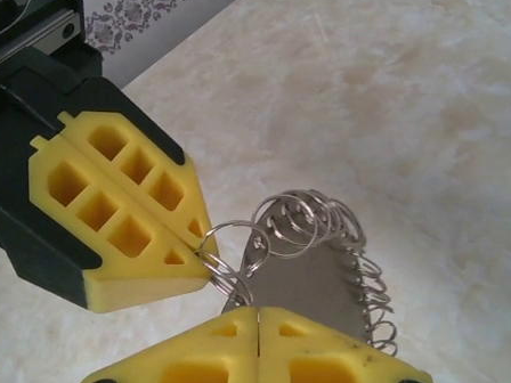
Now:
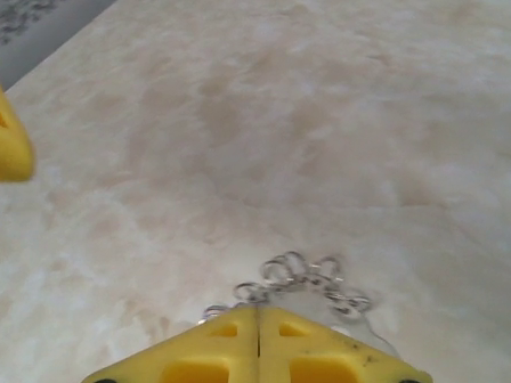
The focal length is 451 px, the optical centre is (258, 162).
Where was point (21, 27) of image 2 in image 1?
[171, 4]
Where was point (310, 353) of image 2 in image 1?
on the gripper
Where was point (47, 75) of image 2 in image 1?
[192, 51]
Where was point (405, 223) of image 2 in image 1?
out of view
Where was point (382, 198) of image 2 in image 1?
out of view
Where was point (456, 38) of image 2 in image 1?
out of view
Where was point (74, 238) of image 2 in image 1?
[217, 209]
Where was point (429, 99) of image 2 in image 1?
out of view
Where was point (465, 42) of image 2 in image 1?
out of view
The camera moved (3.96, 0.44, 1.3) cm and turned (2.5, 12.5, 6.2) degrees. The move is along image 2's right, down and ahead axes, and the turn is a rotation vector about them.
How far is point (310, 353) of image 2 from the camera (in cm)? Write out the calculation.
Same point in image 1: it moves with the camera, so can't triangulate
Depth ≈ 7.1 cm
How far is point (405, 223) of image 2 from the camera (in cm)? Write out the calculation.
Same point in image 1: out of view, so can't triangulate
Depth ≈ 31.3 cm
